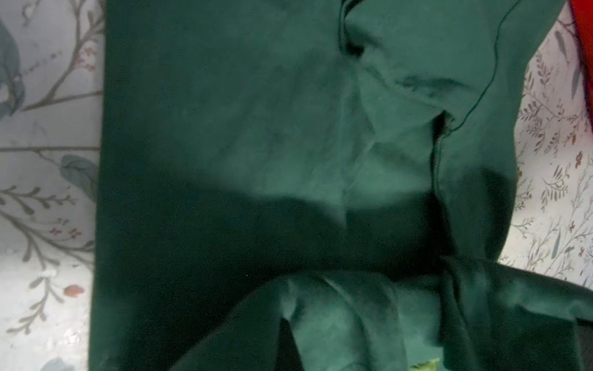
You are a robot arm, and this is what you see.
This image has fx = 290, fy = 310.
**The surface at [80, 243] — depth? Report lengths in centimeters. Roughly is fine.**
Around 10 cm.

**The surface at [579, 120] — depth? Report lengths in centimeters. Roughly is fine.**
Around 32 cm.

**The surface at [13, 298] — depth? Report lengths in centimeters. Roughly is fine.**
Around 9 cm.

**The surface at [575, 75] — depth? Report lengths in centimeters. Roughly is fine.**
Around 30 cm.

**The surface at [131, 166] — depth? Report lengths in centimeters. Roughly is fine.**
Around 10 cm.

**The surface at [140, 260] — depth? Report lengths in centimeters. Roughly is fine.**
Around 11 cm.

